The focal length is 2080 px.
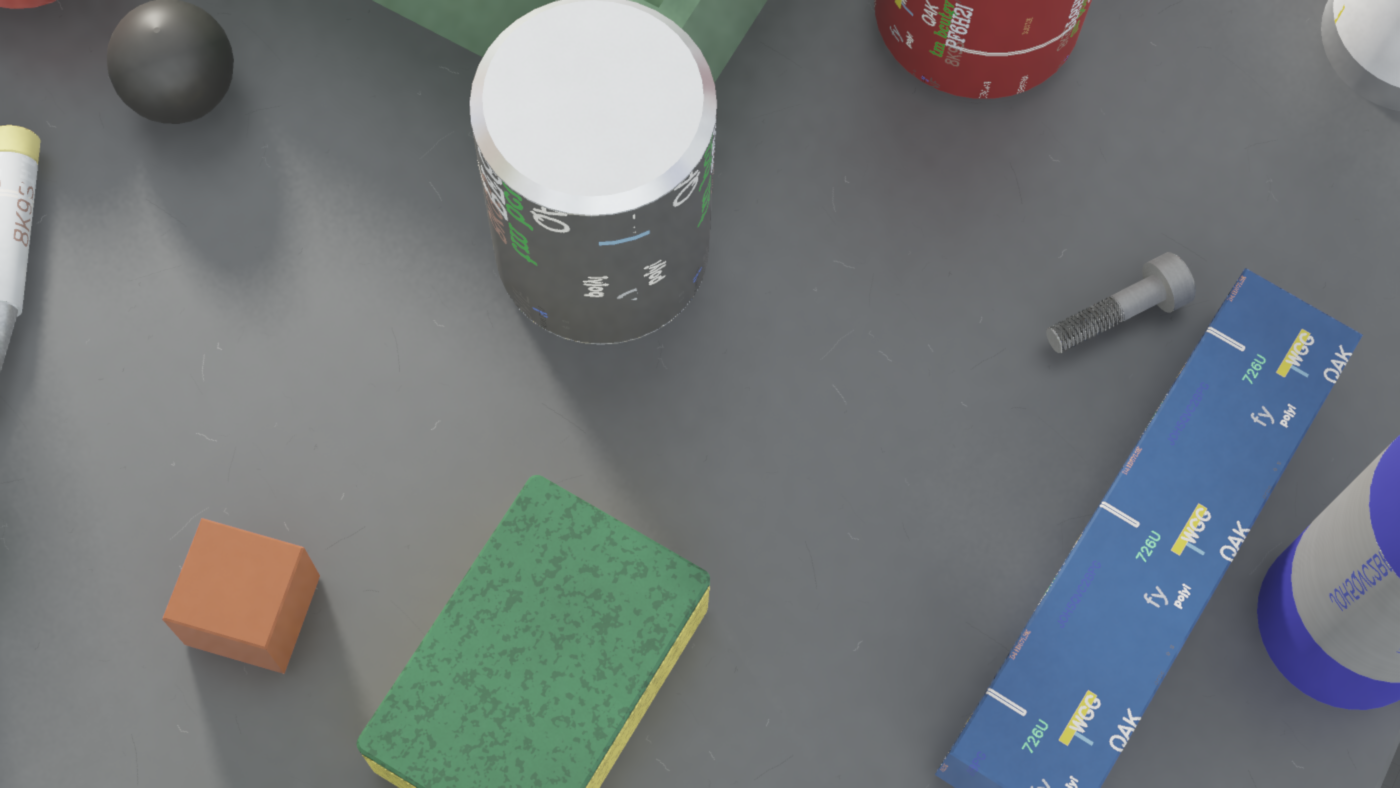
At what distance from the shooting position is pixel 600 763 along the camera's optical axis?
62.8cm

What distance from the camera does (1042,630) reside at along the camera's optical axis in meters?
0.64

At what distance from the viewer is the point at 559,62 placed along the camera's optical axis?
62.5cm

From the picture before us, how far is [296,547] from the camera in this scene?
2.128ft

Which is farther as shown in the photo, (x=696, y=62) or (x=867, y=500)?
(x=867, y=500)

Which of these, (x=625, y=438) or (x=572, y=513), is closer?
(x=572, y=513)

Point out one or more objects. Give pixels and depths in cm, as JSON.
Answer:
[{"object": "can", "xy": [597, 166], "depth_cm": 61.3}, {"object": "box", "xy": [1155, 547], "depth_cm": 65.1}]

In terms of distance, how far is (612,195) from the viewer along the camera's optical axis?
0.61 meters

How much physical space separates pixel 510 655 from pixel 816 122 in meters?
0.23

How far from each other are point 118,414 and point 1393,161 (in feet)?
1.49

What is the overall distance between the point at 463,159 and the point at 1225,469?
28.2 cm

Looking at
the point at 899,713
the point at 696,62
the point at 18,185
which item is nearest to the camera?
the point at 696,62

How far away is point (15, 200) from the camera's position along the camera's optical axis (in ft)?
2.33

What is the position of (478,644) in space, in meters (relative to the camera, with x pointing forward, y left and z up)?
(0.636, 0.068, -0.077)

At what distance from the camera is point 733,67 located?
750 mm

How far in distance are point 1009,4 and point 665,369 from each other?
0.547 feet

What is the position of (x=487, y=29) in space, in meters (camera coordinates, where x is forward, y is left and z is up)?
(0.728, 0.074, 0.128)

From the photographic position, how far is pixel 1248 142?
2.438 feet
